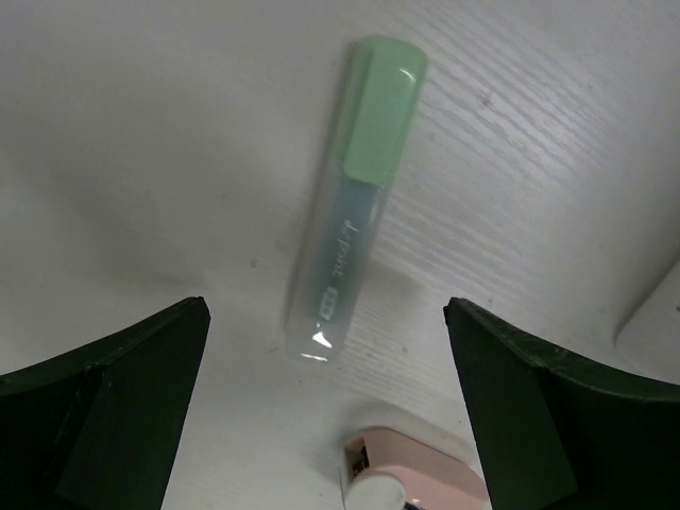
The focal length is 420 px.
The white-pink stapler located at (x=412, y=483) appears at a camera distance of 17 centimetres.
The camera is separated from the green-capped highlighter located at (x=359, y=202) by 14 centimetres.
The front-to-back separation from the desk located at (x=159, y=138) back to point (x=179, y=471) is 5 centimetres.
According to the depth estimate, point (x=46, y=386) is 7 centimetres from the camera.
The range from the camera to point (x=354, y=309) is 17 centimetres.
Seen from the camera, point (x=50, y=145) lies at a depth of 14 centimetres.
